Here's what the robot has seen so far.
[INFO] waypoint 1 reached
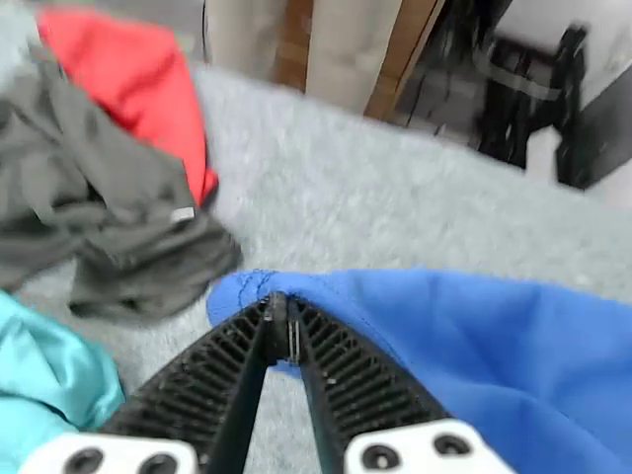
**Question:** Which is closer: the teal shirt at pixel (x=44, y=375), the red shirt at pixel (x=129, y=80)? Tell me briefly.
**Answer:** the teal shirt

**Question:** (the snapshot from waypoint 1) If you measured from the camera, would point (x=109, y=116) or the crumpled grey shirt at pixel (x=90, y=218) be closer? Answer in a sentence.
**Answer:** The crumpled grey shirt at pixel (x=90, y=218) sits closer.

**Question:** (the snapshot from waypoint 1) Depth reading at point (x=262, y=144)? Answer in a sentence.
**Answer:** Point (x=262, y=144) sits about 18.6 inches away.

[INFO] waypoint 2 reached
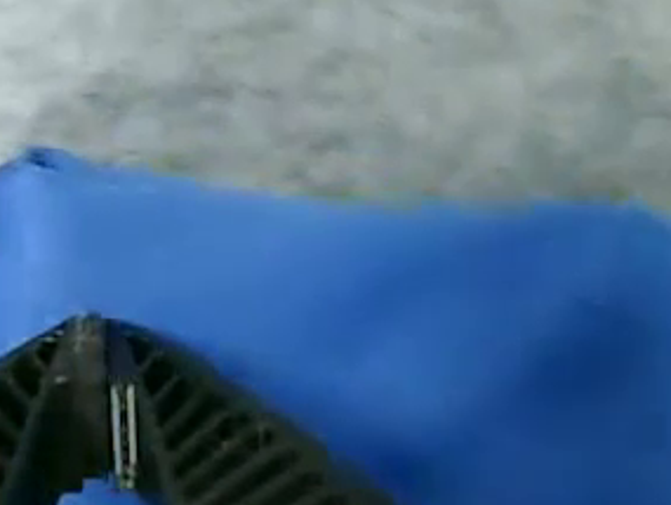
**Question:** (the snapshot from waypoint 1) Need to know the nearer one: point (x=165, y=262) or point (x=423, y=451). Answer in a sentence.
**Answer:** Point (x=423, y=451) is closer to the camera.

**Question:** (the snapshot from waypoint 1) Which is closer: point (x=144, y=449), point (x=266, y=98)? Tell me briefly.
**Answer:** Point (x=144, y=449), it seems.

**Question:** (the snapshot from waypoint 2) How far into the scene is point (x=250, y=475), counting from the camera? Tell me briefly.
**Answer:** Roughly 4.0 inches from the viewpoint.

